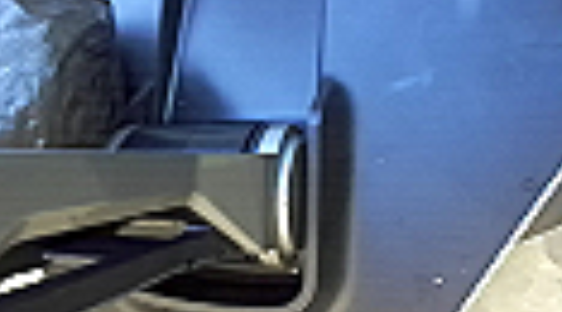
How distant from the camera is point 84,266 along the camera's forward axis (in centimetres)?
20.1

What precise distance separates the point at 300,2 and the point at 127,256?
347 millimetres

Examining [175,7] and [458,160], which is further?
[175,7]

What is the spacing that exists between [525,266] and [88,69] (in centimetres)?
62.3

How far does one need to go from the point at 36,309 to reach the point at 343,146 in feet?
0.912

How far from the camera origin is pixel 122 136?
0.369 meters

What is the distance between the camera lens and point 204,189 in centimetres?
25.5

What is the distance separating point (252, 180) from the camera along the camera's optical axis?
0.988 ft

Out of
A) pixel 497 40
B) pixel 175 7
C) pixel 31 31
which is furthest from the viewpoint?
pixel 175 7

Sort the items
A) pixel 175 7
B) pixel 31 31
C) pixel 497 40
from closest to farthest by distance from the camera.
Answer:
pixel 31 31 < pixel 497 40 < pixel 175 7

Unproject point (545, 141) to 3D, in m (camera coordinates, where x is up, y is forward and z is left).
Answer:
(0.012, 0.349, -0.219)

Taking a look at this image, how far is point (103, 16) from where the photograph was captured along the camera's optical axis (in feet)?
1.185

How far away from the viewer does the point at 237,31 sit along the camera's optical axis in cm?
49.6

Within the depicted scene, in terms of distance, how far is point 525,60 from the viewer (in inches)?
14.29

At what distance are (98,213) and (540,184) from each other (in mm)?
331

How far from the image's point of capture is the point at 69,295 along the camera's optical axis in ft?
0.598

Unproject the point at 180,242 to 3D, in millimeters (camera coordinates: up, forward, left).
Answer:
(-51, 257, 59)

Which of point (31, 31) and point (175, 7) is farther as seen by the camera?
point (175, 7)

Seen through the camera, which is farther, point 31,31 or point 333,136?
point 333,136

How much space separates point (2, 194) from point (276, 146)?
206 mm

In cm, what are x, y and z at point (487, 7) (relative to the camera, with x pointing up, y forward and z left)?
(13.2, 37.7, -18.3)

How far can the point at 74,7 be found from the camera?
338mm

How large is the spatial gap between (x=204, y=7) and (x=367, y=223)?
0.320 meters
